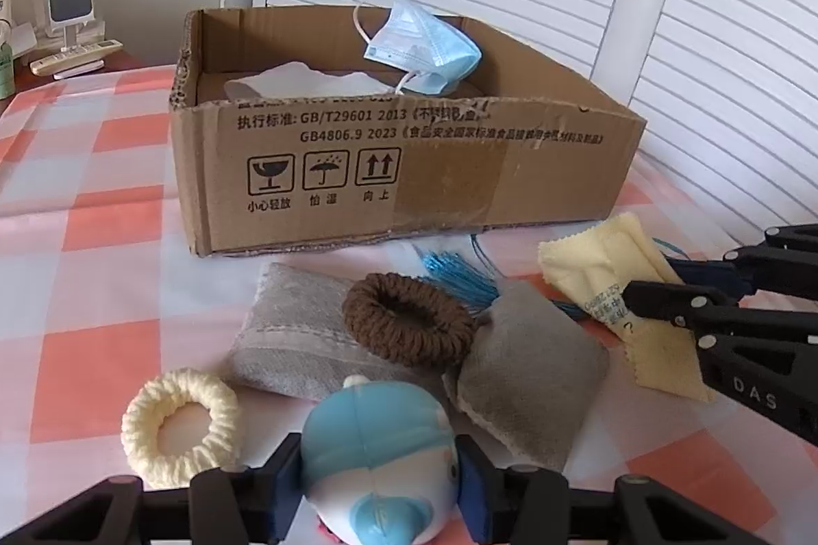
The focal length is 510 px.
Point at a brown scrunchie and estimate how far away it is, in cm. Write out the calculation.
Location: (411, 317)
Endpoints: (342, 302), (474, 340)
Apparent span = sqrt((474 - 342)**2 + (340 - 302)**2) = 137 px
Actual span ~ 4.9 cm
Depth = focal length * actual span / apparent span = 510 * 4.9 / 137 = 18.2 cm
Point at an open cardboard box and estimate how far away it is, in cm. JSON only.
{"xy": [387, 159], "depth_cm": 22.2}
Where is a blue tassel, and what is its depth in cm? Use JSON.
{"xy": [455, 269], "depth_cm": 24.3}
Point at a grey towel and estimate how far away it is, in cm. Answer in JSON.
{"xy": [291, 337], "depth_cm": 18.8}
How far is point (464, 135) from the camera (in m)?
0.22
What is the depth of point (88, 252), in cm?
22.5
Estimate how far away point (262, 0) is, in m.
0.87
